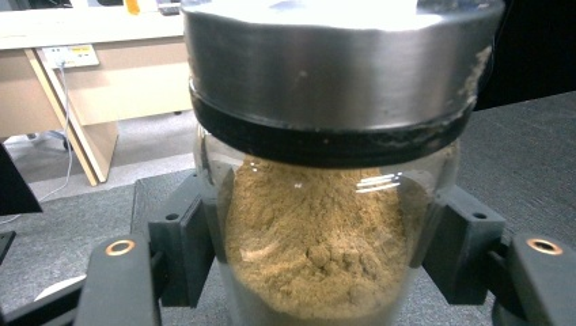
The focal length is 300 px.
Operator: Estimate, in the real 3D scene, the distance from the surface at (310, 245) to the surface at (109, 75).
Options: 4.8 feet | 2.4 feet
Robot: 4.8 feet
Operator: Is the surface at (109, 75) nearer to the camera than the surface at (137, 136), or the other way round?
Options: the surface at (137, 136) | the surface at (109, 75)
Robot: the surface at (109, 75)
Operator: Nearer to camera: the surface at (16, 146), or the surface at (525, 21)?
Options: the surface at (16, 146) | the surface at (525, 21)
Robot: the surface at (525, 21)
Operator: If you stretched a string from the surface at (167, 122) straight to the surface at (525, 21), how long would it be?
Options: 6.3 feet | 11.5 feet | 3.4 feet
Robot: 6.3 feet
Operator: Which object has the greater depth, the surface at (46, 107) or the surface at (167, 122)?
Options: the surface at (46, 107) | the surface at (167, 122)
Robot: the surface at (167, 122)
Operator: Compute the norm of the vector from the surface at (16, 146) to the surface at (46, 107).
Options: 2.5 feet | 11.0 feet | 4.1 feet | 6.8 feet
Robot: 2.5 feet
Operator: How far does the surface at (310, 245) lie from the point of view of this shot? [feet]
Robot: 0.2 feet
